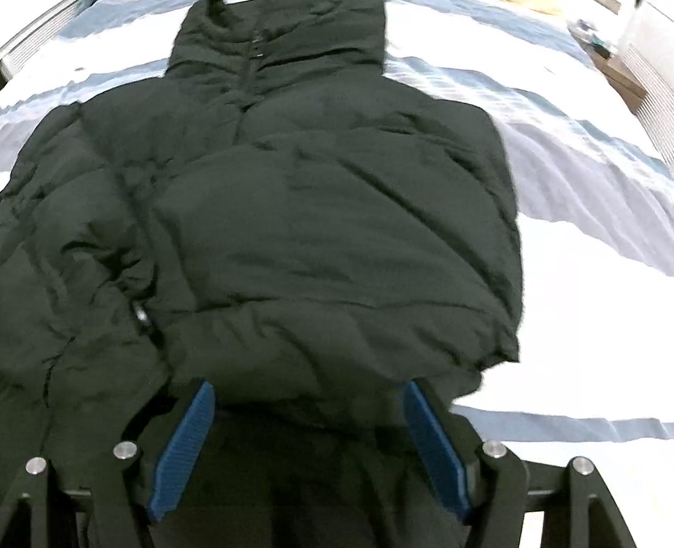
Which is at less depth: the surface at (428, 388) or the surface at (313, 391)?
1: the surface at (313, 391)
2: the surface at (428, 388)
2
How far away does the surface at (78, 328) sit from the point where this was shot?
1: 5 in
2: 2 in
1
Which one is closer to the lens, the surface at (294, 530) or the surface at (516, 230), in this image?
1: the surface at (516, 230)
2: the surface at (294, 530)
2
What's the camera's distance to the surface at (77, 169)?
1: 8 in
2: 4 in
1
